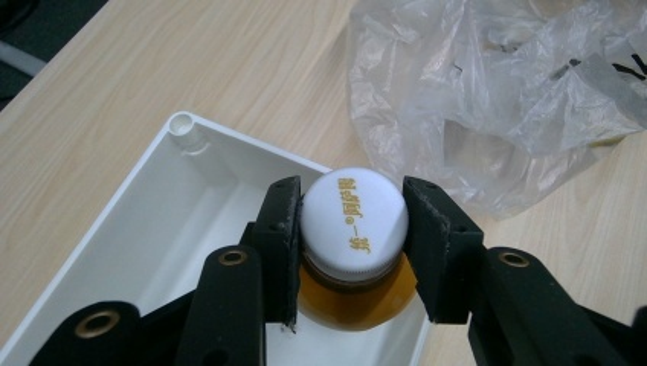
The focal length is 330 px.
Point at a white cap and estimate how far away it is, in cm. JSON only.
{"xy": [353, 209], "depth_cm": 9.3}
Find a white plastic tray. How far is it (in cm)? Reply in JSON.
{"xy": [182, 206], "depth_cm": 26.5}
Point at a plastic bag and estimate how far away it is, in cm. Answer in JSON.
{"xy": [498, 86], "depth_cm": 23.3}
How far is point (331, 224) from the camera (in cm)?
9.1
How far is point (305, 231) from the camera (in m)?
0.09
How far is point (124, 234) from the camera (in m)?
0.22
